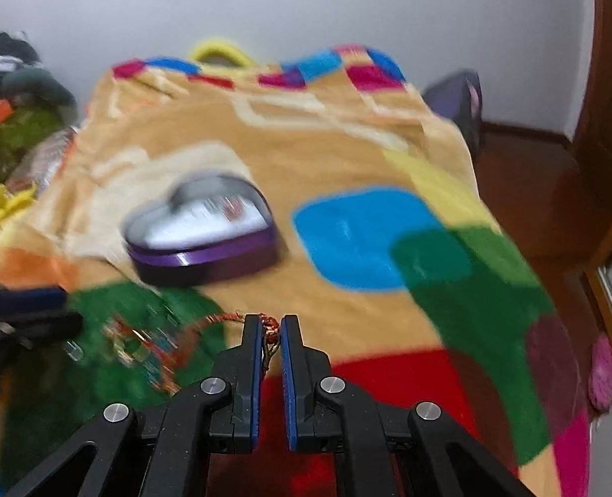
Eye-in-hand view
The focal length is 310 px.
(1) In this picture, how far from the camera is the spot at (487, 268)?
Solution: ~18.7 cm
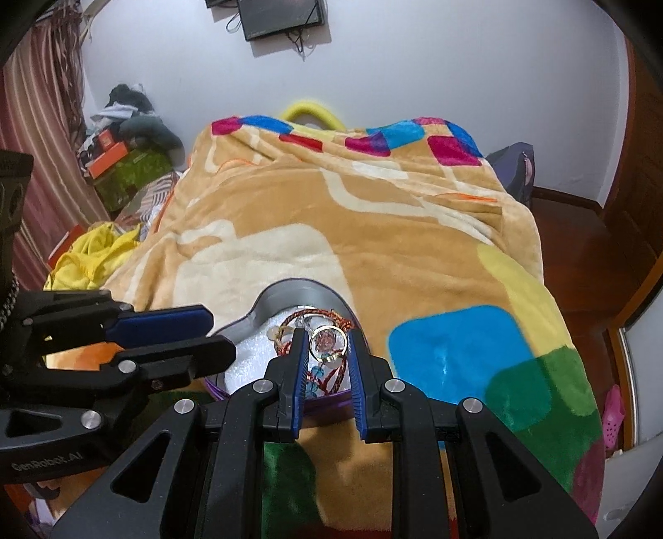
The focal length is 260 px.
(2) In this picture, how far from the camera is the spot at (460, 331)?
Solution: ~15.8 cm
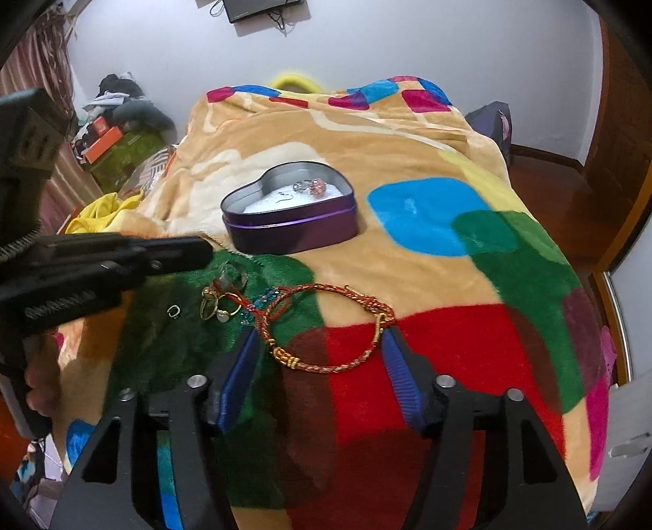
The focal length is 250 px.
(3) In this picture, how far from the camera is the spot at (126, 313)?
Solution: ~15.1 cm
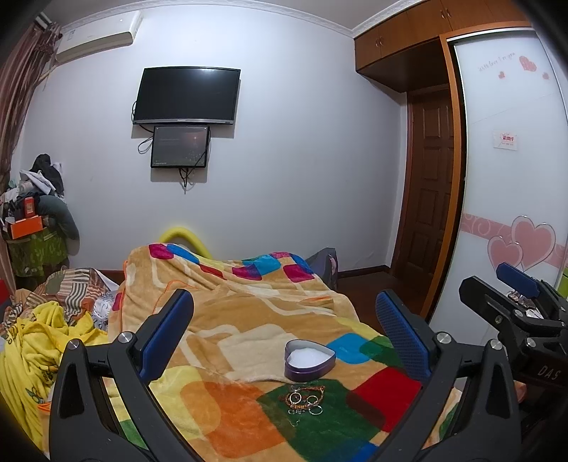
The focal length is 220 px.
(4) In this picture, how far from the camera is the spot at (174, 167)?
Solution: ~128.7 cm
